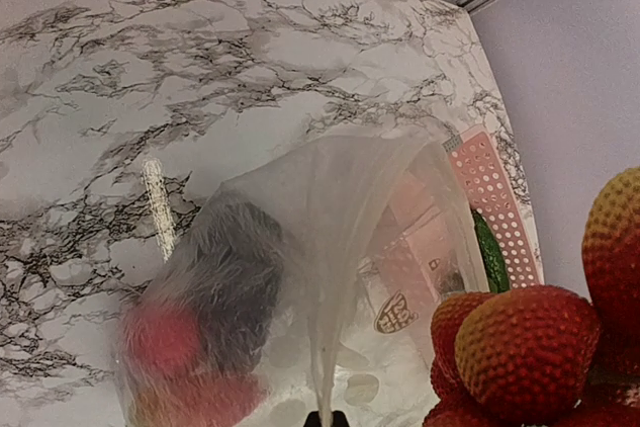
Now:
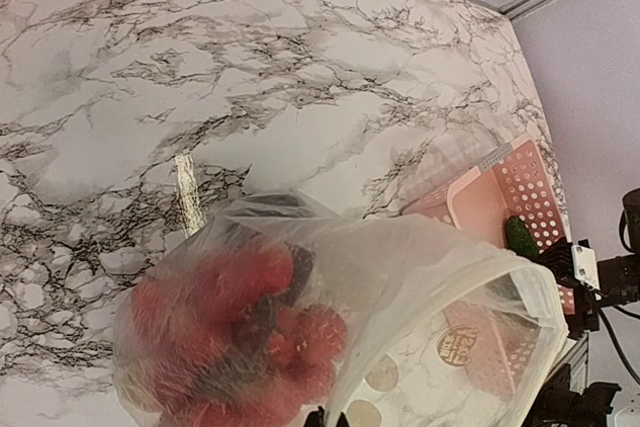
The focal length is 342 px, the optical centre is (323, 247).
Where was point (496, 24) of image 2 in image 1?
[453, 17]
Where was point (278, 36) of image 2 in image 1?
[219, 41]
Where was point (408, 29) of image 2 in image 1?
[357, 26]
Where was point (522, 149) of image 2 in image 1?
[474, 141]
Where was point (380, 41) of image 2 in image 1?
[326, 39]
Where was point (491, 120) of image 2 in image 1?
[446, 113]
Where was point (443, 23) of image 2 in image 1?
[395, 18]
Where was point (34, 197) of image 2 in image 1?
out of view
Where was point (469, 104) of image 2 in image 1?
[421, 98]
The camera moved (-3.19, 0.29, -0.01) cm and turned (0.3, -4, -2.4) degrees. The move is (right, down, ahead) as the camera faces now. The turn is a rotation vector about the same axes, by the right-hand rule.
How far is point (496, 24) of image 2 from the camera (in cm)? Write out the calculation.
In image 1: (453, 17)
Lens distortion: too large to triangulate
Estimated depth ≈ 50.7 cm
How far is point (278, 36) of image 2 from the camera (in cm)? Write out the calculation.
In image 1: (219, 41)
Lens distortion: too large to triangulate
Estimated depth ≈ 31.6 cm
